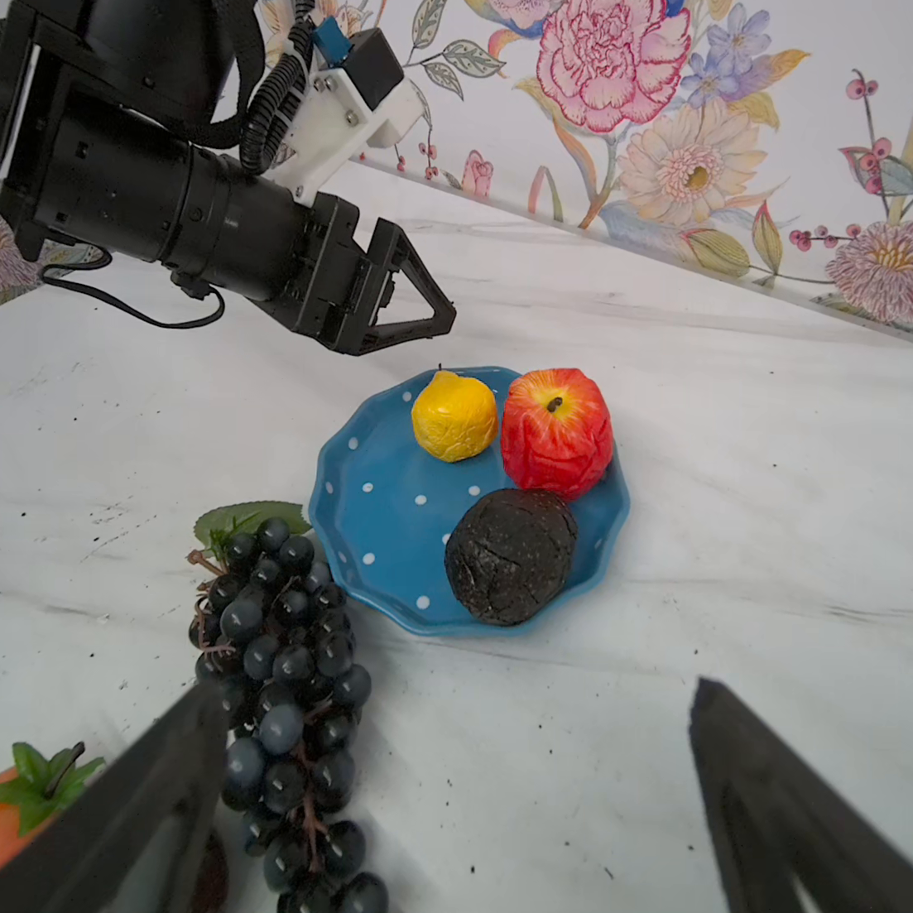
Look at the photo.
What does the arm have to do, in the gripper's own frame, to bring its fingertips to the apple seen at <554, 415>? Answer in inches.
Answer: Using the gripper's own axes, the move from the fingertips to the apple seen at <554, 415> is 2.1in right, 2.1in down and 8.4in forward.
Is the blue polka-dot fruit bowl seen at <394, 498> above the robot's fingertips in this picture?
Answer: Yes.
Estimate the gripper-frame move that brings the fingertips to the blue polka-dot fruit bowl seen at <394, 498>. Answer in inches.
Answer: Move the gripper 1.7in left, 4.9in down and 9.3in forward.
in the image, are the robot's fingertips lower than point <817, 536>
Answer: Yes.
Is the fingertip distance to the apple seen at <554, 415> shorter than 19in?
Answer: Yes
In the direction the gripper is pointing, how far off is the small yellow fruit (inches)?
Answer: 10.1in in the pointing direction.
